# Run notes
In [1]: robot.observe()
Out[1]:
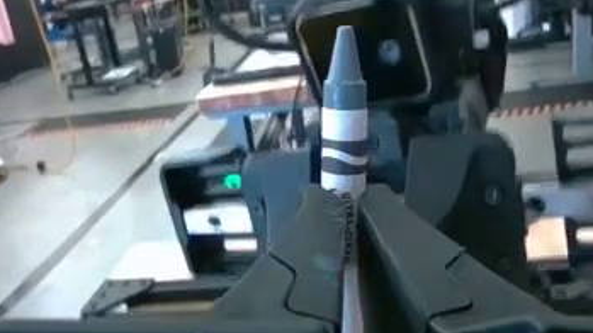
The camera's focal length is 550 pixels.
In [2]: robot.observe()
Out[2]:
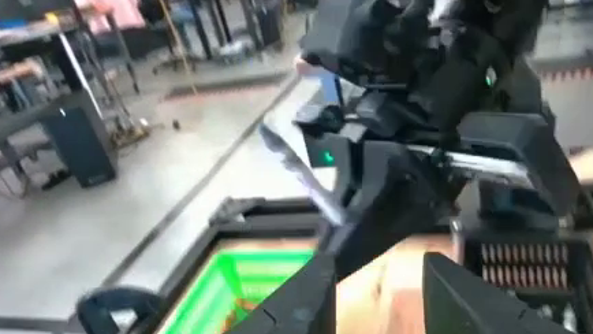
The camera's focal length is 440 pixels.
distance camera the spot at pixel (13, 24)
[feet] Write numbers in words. Thirteen feet.
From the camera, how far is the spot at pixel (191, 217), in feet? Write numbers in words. Nine feet.
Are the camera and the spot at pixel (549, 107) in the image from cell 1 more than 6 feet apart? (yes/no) Yes.
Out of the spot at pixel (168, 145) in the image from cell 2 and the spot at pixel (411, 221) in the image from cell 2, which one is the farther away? The spot at pixel (168, 145) in the image from cell 2.
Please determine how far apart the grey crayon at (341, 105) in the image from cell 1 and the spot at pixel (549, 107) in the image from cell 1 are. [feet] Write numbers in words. Twelve feet.
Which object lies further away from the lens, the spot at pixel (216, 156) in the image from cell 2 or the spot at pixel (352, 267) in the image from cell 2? The spot at pixel (216, 156) in the image from cell 2.
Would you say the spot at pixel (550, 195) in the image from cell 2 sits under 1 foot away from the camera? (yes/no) Yes.
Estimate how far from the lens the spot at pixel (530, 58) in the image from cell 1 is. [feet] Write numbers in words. Fourteen feet.
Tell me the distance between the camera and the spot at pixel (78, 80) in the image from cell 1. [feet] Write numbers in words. Nineteen feet.
